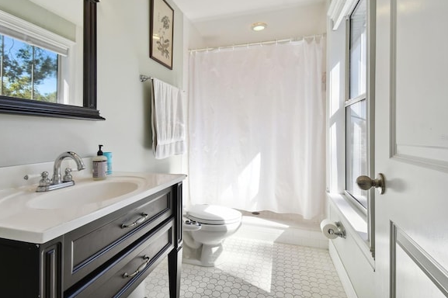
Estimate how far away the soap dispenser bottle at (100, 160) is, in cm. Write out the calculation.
Opposite edges: (99, 144), (99, 180)
Actual size ~ 17.8 cm
Apparent size = 180 - 144 = 36 px
Focal length ~ 220 px
Distance from the camera = focal length * actual size / apparent size = 220 * 17.8 / 36 = 108.8 cm
